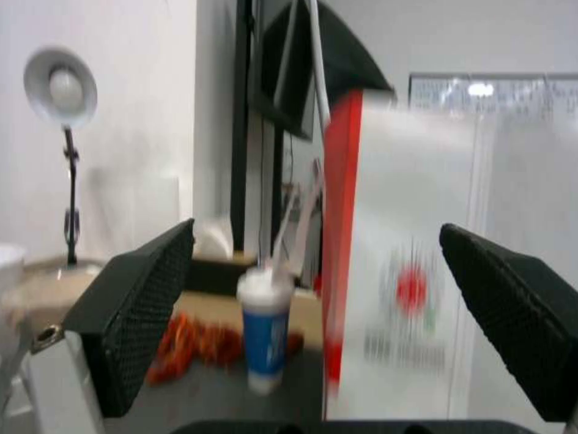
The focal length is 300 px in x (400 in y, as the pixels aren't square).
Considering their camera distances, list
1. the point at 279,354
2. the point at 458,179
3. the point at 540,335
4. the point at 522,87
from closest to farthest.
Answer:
1. the point at 540,335
2. the point at 458,179
3. the point at 279,354
4. the point at 522,87

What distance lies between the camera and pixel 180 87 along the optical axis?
34.12 inches

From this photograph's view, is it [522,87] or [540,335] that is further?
[522,87]

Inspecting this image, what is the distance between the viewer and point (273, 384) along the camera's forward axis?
1.498 feet

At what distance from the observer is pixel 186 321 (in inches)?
21.75

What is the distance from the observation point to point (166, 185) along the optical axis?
2.742ft

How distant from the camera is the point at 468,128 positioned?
196 mm

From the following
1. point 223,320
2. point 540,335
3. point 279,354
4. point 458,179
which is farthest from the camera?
point 223,320

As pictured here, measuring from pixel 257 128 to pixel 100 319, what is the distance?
44.88 inches

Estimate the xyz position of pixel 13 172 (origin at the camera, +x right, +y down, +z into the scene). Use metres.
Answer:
(-0.950, -0.114, 1.019)

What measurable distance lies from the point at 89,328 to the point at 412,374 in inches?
8.05

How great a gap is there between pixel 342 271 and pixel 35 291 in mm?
624

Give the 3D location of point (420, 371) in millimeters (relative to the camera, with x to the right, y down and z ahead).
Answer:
(93, 82, 208)

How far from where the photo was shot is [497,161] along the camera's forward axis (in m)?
0.194

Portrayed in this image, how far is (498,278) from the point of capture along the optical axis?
0.088 meters

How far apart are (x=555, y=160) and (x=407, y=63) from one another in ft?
8.760

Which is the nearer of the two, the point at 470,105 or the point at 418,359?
the point at 418,359

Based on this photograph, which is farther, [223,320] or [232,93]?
[232,93]

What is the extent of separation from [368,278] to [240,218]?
0.835m

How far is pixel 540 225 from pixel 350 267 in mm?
120

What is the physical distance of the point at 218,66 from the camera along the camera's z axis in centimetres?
98.2

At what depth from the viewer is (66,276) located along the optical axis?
613 millimetres

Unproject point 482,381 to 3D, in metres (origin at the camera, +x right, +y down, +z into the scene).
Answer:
(0.133, 0.085, 0.201)
